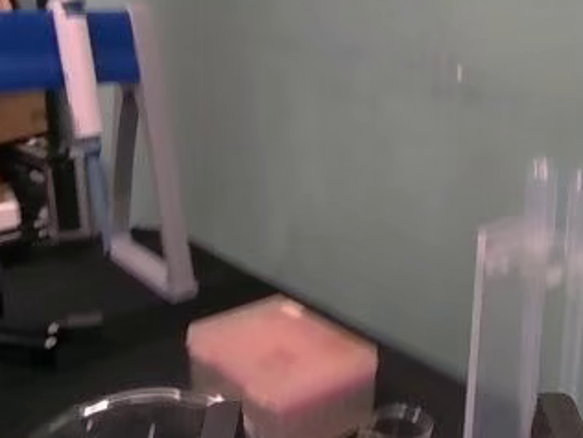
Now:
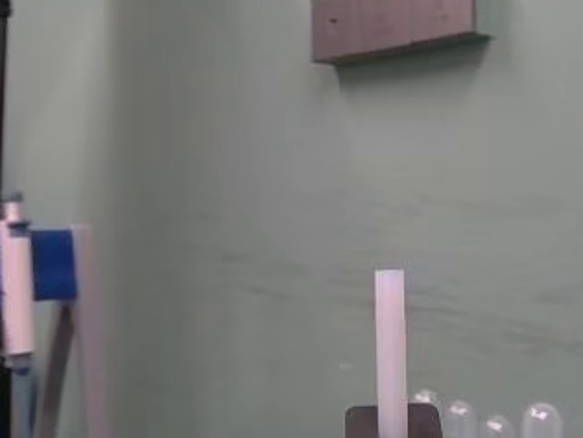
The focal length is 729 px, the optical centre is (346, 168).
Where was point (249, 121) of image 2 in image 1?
out of view
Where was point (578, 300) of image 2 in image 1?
out of view
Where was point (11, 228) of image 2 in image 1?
[66, 7]
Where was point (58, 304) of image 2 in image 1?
[120, 87]
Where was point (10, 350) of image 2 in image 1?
[78, 132]
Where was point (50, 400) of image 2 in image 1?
[120, 183]
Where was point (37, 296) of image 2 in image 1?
[99, 78]
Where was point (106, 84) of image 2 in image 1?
out of view
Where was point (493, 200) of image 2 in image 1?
out of view
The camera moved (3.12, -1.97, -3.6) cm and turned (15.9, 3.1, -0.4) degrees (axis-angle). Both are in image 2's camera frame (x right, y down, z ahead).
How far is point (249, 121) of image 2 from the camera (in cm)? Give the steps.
In image 1: out of view, so can't triangulate
Estimated depth ≈ 113.0 cm
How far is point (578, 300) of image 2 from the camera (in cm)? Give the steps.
In image 1: out of view, so can't triangulate
Estimated depth ≈ 72.7 cm
